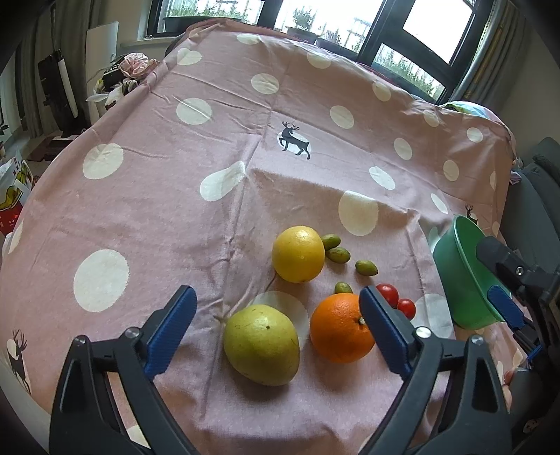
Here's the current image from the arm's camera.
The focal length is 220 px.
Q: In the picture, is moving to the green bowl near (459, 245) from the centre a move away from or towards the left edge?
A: away from
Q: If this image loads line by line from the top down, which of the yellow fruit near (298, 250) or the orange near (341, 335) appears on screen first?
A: the yellow fruit
